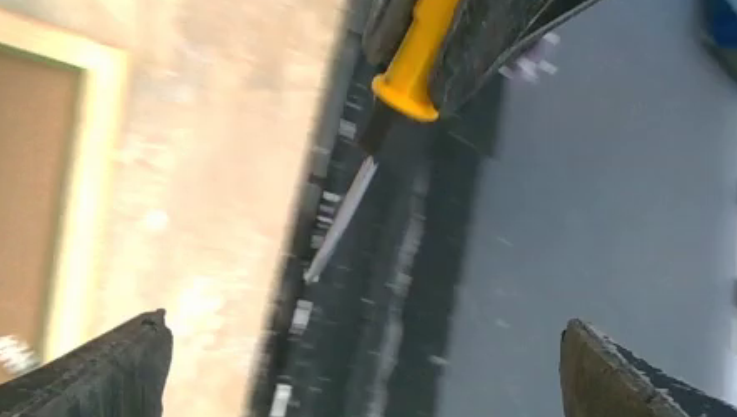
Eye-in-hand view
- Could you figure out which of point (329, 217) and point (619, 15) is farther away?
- point (619, 15)
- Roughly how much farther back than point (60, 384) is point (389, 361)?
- 315 millimeters
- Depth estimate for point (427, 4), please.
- 164 millimeters
